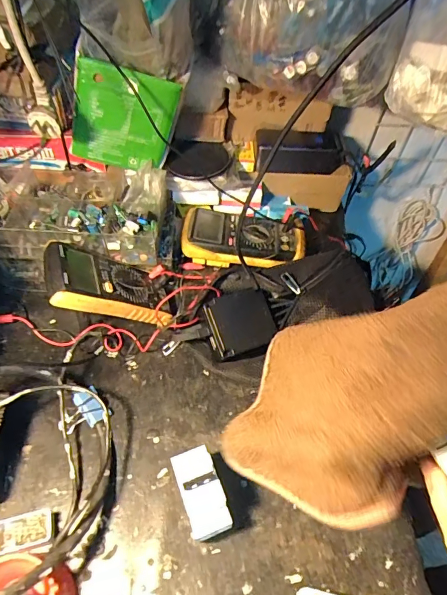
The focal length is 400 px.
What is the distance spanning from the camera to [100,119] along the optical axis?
511 millimetres

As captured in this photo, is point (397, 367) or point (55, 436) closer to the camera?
point (397, 367)

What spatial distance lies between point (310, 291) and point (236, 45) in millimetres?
341

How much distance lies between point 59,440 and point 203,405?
0.172 metres

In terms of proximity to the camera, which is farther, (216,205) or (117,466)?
(216,205)

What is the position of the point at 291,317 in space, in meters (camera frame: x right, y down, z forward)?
(0.089, 0.026, 0.522)

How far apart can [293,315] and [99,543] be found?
0.335m

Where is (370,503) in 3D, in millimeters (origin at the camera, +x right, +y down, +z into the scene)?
(92, 129, 248)

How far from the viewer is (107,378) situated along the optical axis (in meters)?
0.510

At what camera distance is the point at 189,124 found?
0.612 m

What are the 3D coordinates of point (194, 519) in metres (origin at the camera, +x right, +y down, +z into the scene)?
(-0.027, 0.205, 0.367)

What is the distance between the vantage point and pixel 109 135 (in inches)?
20.96

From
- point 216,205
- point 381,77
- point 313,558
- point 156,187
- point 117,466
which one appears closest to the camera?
point 313,558

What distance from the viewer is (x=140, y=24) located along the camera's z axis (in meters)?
0.429

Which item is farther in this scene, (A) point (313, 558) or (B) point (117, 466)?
(B) point (117, 466)

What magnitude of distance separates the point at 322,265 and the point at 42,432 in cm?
41.0

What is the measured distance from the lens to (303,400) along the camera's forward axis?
0.298 meters

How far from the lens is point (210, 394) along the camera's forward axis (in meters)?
0.492

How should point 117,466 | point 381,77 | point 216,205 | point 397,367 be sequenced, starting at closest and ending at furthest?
point 397,367 → point 117,466 → point 381,77 → point 216,205

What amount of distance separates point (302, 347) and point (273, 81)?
384mm

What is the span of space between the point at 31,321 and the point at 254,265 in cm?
33.3

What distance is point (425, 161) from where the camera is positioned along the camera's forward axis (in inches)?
31.69

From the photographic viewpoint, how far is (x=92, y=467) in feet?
1.462
